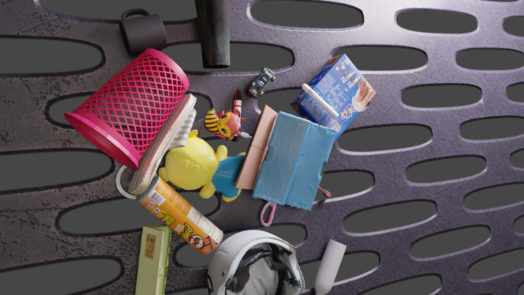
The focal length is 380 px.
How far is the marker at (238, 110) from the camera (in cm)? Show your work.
Edge pixels: (238, 87), (234, 142)
Actual size across the view ≈ 14.4 cm
Size in pixels = sqrt((238 - 234)^2 + (142 - 87)^2) = 55 px
Distance from the camera = focal length * actual size / size in pixels = 380 * 14.4 / 55 = 99.5 cm
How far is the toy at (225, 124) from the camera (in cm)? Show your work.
Edge pixels: (204, 120), (244, 120)
Actual size across the view ≈ 10.1 cm
Size in pixels = 244 - 204 = 40 px
Distance from the camera = focal length * actual size / size in pixels = 380 * 10.1 / 40 = 96.0 cm
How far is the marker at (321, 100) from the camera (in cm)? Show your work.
Edge pixels: (302, 84), (337, 117)
Actual size across the view ≈ 13.0 cm
Size in pixels = sqrt((337 - 302)^2 + (117 - 84)^2) = 48 px
Distance from the camera = focal length * actual size / size in pixels = 380 * 13.0 / 48 = 102.9 cm
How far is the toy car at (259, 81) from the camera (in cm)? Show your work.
Edge pixels: (271, 70), (250, 96)
Actual size across the view ≈ 9.0 cm
Size in pixels = sqrt((271 - 250)^2 + (96 - 70)^2) = 33 px
Distance from the camera = focal length * actual size / size in pixels = 380 * 9.0 / 33 = 103.6 cm
